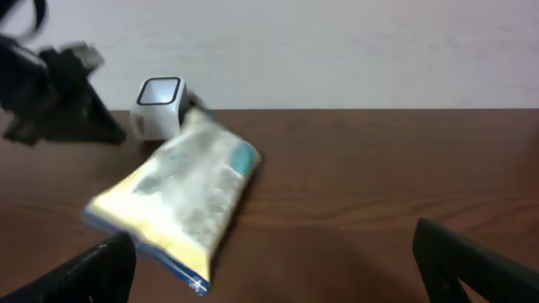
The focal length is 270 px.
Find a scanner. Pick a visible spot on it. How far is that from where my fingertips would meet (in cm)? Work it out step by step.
Where the fingertips would meet: pixel (266, 250), depth ≈ 9.5 cm
Scanner: pixel (158, 106), depth ≈ 48.2 cm
Ahead = object depth - fingertip depth = 48.2 - 9.5 = 38.7 cm
Right of the fingertips ≈ -19.1 cm
Down from the fingertips ≈ -11.3 cm
Straight-line distance = √(ahead² + right² + down²) = √(38.7² + (-19.1)² + (-11.3)²) = 44.6 cm
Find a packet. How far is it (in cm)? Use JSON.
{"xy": [182, 198], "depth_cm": 26.6}
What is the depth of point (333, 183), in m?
0.383
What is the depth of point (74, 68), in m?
0.289
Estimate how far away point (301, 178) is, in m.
0.397
